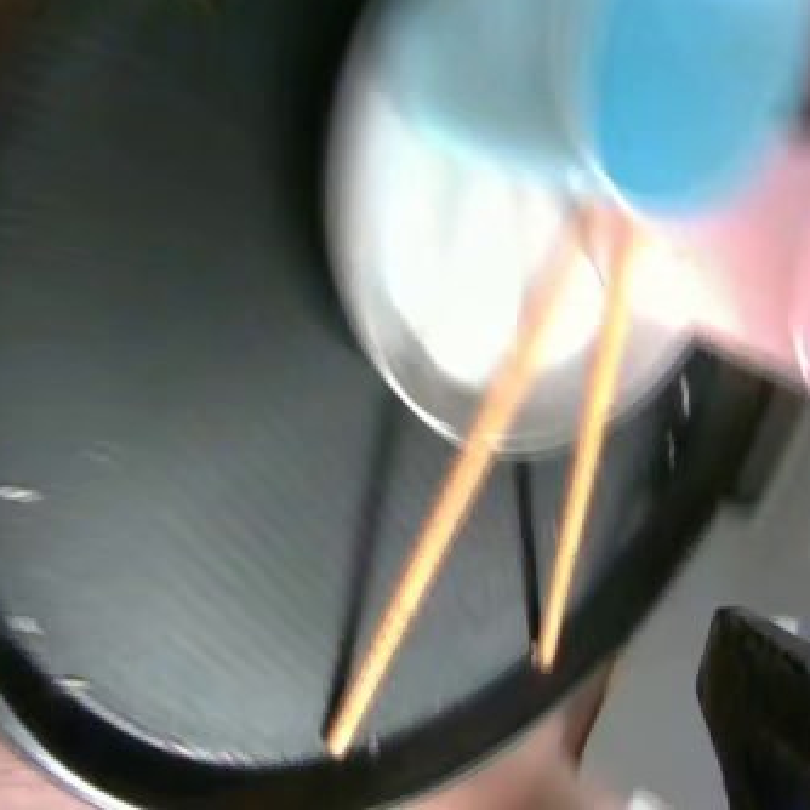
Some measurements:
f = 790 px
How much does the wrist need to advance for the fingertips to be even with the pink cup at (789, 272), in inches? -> 5.6 inches
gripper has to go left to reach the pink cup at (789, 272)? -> No
